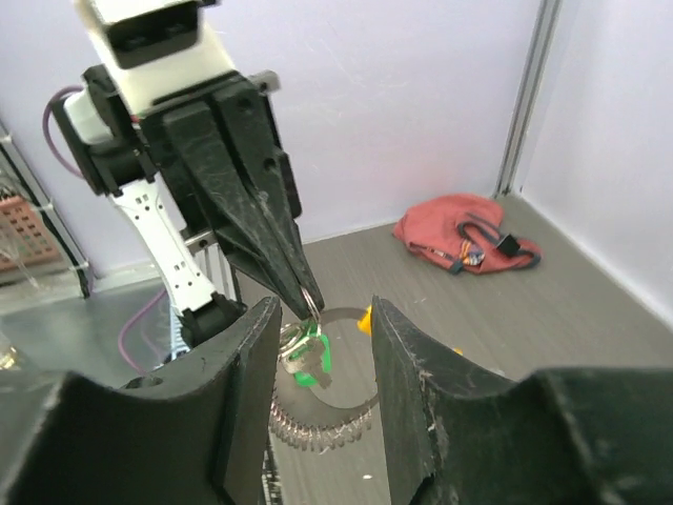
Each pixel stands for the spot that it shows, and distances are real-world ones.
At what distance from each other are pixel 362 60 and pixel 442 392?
809mm

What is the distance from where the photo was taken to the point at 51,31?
59.5 cm

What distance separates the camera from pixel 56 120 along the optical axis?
1.591 ft

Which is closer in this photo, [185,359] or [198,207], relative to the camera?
[185,359]

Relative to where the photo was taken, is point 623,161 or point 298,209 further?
point 623,161

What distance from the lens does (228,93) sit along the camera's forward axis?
202 mm

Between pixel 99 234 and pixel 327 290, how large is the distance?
46.9 cm

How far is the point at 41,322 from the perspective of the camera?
0.794 m

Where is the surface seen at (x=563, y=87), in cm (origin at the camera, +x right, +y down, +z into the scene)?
(46.9, -34.1, 82.4)

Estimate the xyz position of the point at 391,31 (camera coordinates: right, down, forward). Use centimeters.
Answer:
(11.2, -41.4, 75.1)

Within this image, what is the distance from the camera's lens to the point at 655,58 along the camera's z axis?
25.41 inches

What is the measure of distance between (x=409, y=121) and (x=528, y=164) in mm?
326

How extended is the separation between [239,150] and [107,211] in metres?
0.703

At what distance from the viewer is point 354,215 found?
99.2 cm

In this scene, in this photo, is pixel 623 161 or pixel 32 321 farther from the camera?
pixel 32 321

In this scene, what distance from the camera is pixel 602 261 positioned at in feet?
2.698

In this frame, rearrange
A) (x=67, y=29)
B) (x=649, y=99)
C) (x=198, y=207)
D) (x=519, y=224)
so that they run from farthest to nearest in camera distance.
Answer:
1. (x=519, y=224)
2. (x=649, y=99)
3. (x=67, y=29)
4. (x=198, y=207)

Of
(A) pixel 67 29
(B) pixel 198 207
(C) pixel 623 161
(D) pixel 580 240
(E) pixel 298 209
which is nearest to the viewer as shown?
(B) pixel 198 207

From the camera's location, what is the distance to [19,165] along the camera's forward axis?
682 mm

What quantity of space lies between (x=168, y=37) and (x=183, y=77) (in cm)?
2.3

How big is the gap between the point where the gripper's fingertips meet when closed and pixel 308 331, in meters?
0.073

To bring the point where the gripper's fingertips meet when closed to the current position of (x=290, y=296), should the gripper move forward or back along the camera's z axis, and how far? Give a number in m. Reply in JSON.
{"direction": "forward", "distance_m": 0.066}

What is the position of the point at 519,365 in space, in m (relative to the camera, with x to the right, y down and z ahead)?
(0.307, 0.176, 0.666)

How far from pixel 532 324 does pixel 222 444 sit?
759 mm

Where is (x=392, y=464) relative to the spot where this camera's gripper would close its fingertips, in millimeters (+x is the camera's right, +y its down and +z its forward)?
(17, 32, -50)

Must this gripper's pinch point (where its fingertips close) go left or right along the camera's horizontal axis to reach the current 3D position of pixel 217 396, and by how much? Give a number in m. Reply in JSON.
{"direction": "left", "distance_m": 0.017}

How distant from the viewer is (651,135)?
67.9 cm
